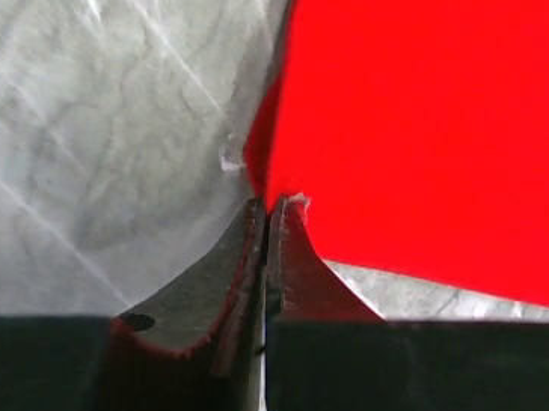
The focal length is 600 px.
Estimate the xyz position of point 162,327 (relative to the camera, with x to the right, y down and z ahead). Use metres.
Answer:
(-0.014, 0.015, 0.076)

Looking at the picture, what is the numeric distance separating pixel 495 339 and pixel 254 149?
0.408 ft

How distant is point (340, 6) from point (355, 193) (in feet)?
0.164

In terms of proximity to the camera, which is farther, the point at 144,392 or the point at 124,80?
the point at 124,80

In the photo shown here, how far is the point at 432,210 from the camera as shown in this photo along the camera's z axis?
17.1 centimetres

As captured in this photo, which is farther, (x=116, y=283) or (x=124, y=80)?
(x=116, y=283)

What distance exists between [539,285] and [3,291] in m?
0.159

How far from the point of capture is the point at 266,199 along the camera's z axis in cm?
15.7

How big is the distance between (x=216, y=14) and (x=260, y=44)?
13mm

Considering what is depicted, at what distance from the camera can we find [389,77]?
154 mm

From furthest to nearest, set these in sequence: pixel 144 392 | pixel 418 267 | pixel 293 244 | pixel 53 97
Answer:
pixel 418 267
pixel 53 97
pixel 293 244
pixel 144 392

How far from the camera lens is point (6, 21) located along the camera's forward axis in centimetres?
12.7

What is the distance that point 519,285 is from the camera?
192mm

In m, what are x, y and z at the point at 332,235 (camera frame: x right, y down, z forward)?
(0.016, 0.008, 0.165)

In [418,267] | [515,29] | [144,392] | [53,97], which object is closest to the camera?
[144,392]

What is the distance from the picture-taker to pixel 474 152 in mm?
168

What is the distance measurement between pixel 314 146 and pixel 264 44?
0.098ft

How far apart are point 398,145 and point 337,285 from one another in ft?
0.254

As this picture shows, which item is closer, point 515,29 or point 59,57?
point 59,57

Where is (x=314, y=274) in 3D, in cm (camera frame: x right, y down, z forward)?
(0.7, 1.1, 9.8)

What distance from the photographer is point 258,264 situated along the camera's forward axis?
10.7cm

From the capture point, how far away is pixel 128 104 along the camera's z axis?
0.141 meters

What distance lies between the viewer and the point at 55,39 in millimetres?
131
